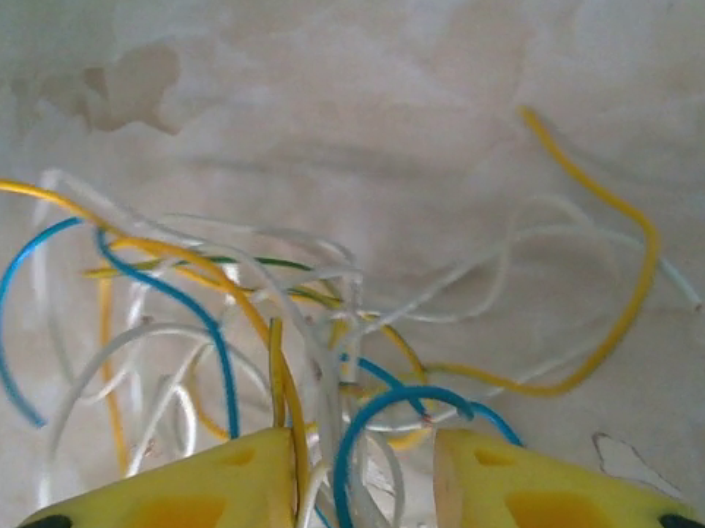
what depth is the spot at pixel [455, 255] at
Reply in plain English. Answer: The distance from the camera to the spot at pixel [455, 255] is 124 mm.
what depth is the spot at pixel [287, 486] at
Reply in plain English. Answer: The distance from the camera to the spot at pixel [287, 486] is 86 mm.
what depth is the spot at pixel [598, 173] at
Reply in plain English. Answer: The distance from the camera to the spot at pixel [598, 173] is 112 mm.
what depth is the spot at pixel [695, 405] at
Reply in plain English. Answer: The distance from the camera to the spot at pixel [695, 405] is 103 mm.
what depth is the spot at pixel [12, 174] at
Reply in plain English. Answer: The distance from the camera to the spot at pixel [12, 174] is 193 mm.
